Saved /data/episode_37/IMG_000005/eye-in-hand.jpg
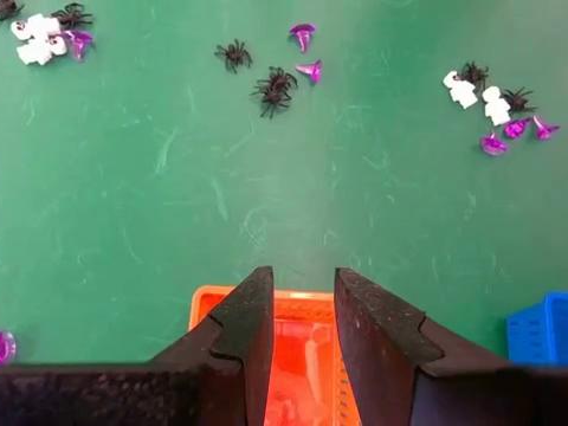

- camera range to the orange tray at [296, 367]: 10.6 in
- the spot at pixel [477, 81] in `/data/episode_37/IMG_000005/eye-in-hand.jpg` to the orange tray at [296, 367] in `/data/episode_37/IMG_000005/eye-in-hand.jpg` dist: 12.0 in
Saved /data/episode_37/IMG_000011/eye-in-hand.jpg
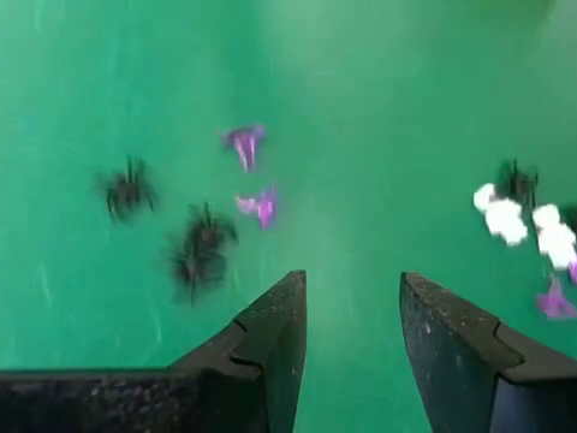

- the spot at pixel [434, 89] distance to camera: 9.5 in
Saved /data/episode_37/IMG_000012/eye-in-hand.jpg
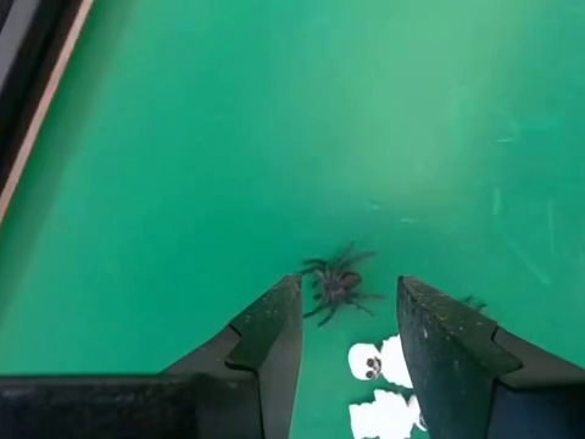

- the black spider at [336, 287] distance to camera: 6.0 in
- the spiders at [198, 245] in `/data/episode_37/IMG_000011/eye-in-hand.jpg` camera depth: 7.9 in
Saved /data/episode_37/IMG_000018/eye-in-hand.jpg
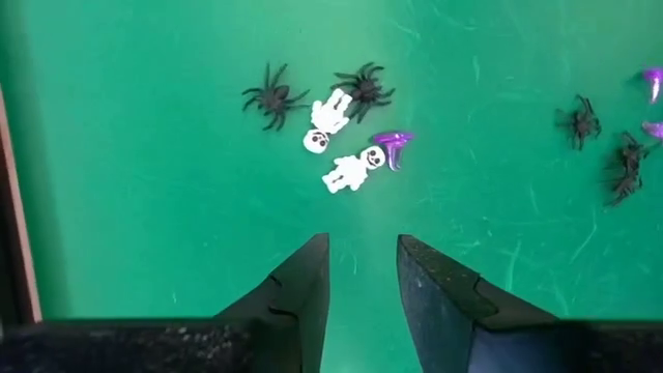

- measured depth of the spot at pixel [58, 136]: 6.2 in
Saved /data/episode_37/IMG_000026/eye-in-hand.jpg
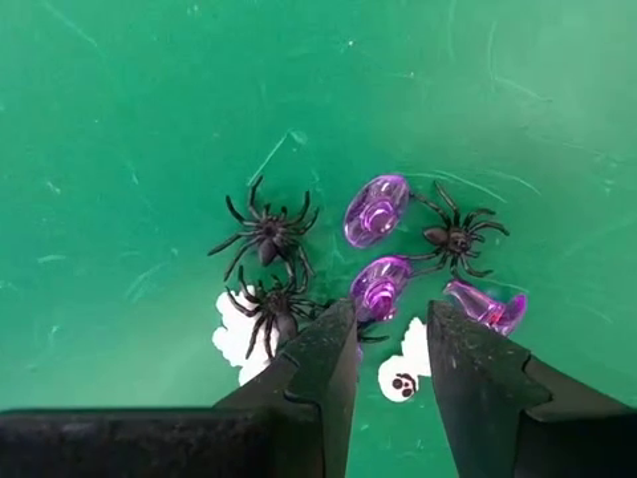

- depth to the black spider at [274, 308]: 5.1 in
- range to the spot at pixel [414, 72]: 4.7 in
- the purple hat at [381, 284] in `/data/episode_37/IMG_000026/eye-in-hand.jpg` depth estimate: 5.2 in
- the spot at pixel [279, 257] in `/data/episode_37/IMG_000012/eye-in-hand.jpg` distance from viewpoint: 5.9 in
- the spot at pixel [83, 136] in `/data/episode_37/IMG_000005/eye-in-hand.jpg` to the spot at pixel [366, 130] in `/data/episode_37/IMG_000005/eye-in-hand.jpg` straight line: 9.1 in
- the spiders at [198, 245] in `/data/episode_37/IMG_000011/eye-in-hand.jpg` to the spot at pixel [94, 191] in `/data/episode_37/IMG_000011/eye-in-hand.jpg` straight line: 2.3 in
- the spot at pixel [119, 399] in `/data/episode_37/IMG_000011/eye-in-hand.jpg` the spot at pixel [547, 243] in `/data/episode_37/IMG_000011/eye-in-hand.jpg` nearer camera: the spot at pixel [119, 399] in `/data/episode_37/IMG_000011/eye-in-hand.jpg`
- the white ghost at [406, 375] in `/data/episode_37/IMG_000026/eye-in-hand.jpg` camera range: 5.3 in
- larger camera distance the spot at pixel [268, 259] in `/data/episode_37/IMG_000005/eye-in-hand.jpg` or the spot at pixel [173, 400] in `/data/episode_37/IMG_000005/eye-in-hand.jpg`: the spot at pixel [268, 259] in `/data/episode_37/IMG_000005/eye-in-hand.jpg`
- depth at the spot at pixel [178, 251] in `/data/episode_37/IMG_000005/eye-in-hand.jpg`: 11.1 in
